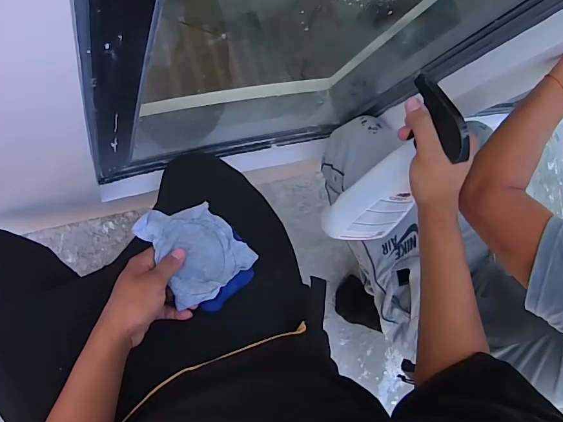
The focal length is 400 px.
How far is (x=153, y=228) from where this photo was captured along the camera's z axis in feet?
1.48

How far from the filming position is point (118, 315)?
37.1 cm

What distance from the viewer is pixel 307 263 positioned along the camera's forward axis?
0.89m

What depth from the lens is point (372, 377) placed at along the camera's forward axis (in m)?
0.93

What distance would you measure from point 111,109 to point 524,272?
1.517ft

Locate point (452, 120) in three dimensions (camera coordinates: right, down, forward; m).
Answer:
(0.165, -0.084, 0.346)

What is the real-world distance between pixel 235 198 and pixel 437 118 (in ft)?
1.13

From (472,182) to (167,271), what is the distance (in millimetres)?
363

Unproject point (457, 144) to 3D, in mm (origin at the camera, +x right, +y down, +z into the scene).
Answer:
(168, -62, 348)

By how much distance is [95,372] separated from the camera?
0.34 meters

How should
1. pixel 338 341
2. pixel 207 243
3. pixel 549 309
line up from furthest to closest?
pixel 338 341 → pixel 207 243 → pixel 549 309

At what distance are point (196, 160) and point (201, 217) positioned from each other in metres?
0.15

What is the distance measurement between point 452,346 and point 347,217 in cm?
21.3

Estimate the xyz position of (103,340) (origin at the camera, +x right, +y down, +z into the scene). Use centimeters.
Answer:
(-17.5, 13.2, 35.7)

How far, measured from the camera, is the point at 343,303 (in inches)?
36.25

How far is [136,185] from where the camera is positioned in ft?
2.05

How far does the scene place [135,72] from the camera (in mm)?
295

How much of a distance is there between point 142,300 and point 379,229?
1.050 ft

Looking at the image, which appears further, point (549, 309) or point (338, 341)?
point (338, 341)

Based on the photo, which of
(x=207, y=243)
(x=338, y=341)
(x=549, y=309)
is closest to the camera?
(x=549, y=309)

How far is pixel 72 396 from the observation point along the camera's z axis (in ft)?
1.06
